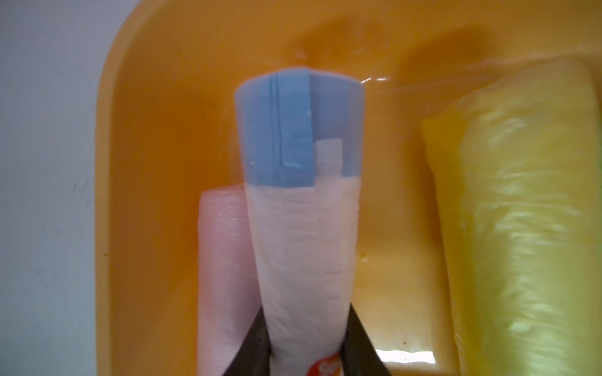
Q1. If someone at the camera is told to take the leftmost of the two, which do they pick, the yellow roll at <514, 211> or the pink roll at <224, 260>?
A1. the pink roll

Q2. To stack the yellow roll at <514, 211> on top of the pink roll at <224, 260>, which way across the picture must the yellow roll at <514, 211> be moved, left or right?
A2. left

